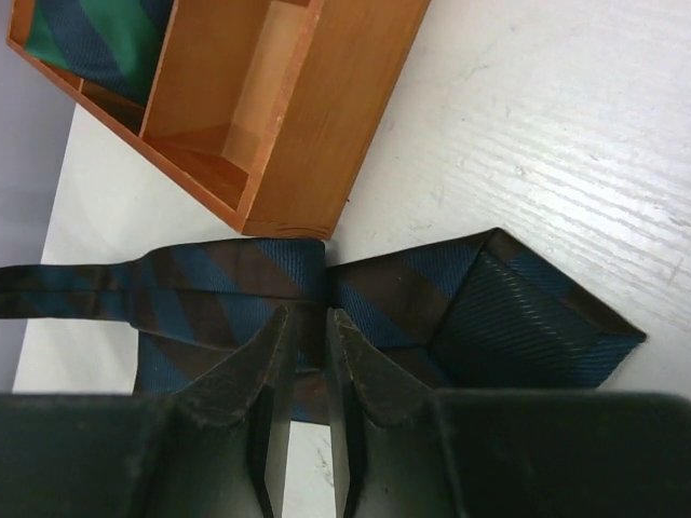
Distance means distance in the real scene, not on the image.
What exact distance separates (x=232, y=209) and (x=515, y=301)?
99mm

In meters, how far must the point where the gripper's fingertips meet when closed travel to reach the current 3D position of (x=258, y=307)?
0.05

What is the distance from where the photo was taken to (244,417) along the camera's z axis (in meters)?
0.06

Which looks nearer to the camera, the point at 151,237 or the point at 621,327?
the point at 621,327

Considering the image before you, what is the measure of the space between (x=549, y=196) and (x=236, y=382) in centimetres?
10.8

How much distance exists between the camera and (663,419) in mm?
34

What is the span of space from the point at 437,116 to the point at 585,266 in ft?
0.23

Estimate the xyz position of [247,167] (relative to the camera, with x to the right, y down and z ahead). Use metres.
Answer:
(-0.048, -0.045, 0.228)

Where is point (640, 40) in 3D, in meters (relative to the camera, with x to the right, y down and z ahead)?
(0.079, -0.059, 0.129)

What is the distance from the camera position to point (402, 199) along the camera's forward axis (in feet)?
0.58

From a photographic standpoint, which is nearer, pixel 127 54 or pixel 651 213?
pixel 651 213

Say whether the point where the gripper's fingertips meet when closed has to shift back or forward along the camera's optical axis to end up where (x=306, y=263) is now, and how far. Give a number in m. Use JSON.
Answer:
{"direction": "forward", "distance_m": 0.038}

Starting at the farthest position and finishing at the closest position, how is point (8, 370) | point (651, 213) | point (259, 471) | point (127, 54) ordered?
point (8, 370) → point (127, 54) → point (651, 213) → point (259, 471)

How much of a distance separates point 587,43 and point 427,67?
52 millimetres

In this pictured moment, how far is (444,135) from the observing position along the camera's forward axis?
165 mm

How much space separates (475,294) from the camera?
0.503 ft

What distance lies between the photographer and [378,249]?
0.597ft

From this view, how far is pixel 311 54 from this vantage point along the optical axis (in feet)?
0.48

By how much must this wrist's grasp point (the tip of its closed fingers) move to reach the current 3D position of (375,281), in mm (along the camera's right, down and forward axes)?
(22, -10, 30)

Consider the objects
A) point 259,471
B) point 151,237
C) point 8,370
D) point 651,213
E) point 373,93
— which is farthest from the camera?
point 8,370

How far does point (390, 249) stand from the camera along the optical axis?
178mm

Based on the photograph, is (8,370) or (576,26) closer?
(576,26)

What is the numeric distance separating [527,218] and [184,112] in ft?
0.53

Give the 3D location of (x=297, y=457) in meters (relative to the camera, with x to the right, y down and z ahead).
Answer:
(-0.022, 0.088, 0.208)

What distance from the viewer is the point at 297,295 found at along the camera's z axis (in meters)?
0.19

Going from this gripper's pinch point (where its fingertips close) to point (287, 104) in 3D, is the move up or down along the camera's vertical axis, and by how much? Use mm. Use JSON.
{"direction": "up", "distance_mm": 68}

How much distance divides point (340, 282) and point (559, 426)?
0.515ft
